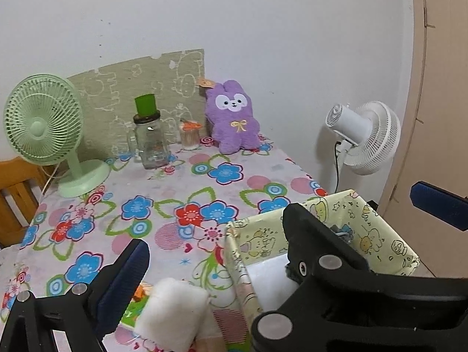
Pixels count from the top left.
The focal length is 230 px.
If the purple plush bunny is dragged toward the green lid, which side of the purple plush bunny leads, right or left?
left
If the image is given a quarter turn clockwise, would the purple plush bunny end up above or below the green desk fan?
below
If this scene were split into depth-ordered layers for compositing, would the layer for the green desk fan sit below the layer for the purple plush bunny?
no
Counting objects from the left edge of the photo, would the green desk fan be counted before the green lid?
yes
